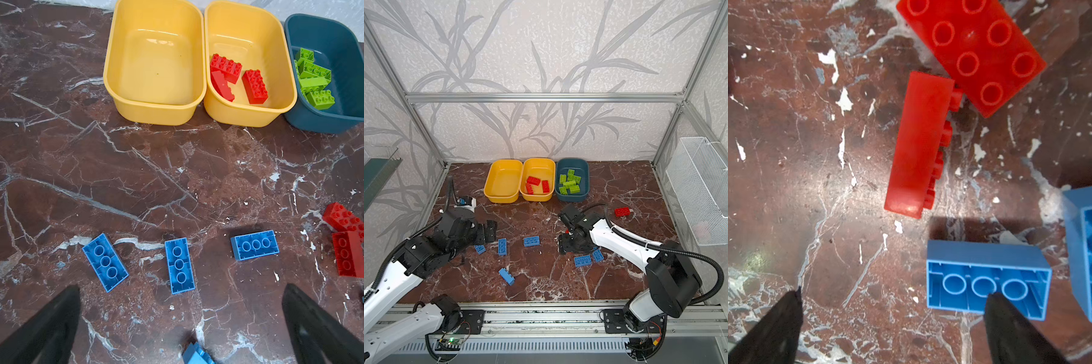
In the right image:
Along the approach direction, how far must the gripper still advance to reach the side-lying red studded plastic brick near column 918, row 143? Roughly 0.042 m.
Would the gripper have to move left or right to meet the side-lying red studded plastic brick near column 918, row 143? I'm going with right.
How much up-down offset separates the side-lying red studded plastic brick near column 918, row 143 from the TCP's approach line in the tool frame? Nudge it 0.044 m up.
